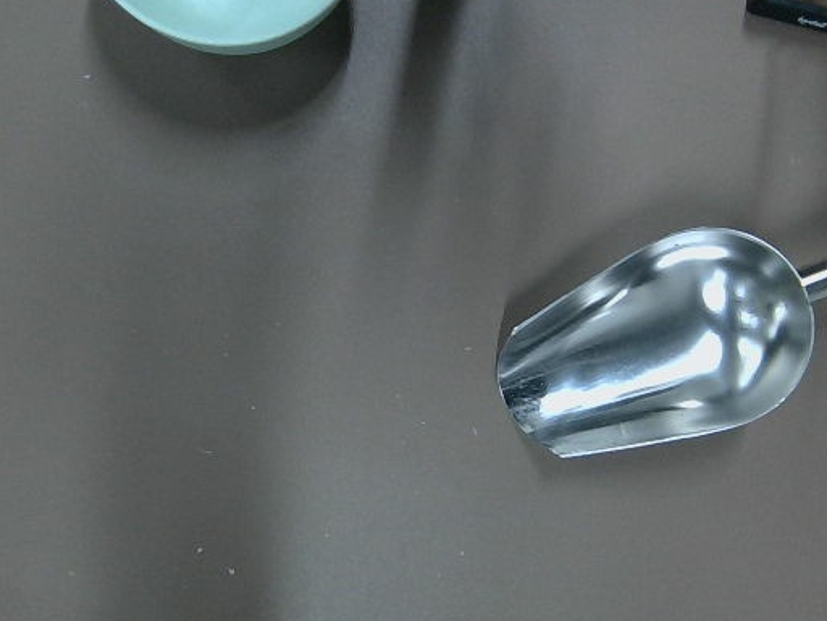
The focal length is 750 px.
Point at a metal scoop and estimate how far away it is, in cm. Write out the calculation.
Position in the image: (685, 342)
Endpoints: (686, 232), (722, 430)
Size in the image = √((722 - 686)² + (430 - 232)²) = 201 px
Physical size ≈ 9.9 cm
Depth = focal length × physical size / size in the image = 750 × 9.9 / 201 = 36.9 cm
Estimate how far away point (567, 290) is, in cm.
39.2
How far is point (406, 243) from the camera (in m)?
0.388
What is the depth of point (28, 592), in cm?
37.1
